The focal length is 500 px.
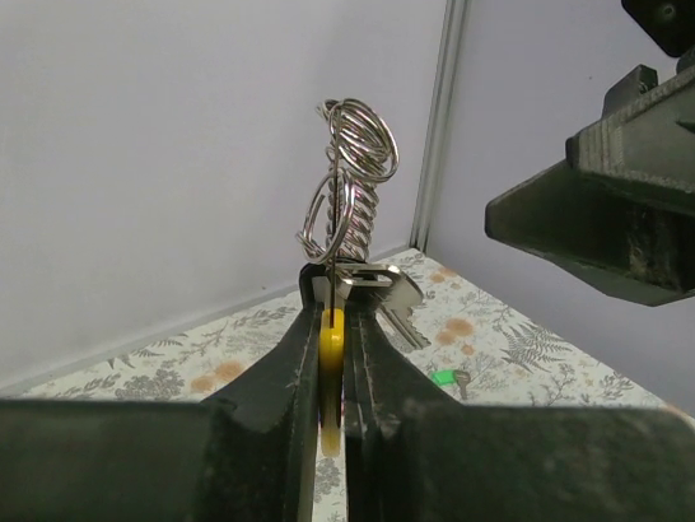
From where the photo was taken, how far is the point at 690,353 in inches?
27.38

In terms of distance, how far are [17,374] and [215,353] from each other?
255 millimetres

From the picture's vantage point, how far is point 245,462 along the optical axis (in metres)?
0.042

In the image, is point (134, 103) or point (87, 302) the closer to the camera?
point (134, 103)

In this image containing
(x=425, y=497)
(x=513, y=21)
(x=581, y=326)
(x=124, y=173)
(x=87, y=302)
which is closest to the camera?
(x=425, y=497)

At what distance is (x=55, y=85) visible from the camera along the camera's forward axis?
1.720ft

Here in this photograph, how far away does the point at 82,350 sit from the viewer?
684 millimetres

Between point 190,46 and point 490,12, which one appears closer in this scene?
point 190,46

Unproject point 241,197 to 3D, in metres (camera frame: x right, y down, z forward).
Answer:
(-0.159, -0.094, 0.737)

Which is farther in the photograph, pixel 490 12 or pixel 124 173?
pixel 490 12

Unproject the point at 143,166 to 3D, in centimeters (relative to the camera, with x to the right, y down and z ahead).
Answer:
(-26.0, -12.1, 62.4)

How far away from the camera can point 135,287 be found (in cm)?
69.5

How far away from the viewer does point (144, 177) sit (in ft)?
2.071

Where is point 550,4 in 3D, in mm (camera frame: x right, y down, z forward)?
(296, -375, 713)

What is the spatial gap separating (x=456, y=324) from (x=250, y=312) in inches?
13.09

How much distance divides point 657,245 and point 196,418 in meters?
0.184

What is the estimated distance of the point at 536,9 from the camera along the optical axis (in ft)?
2.397

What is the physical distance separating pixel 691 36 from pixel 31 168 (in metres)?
0.604

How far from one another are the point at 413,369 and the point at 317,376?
2.0cm

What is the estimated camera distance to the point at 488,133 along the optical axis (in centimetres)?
85.7

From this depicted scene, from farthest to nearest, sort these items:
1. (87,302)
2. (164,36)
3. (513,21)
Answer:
(513,21)
(87,302)
(164,36)

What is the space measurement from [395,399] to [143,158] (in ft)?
2.033

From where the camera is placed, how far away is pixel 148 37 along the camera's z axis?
1.832 feet
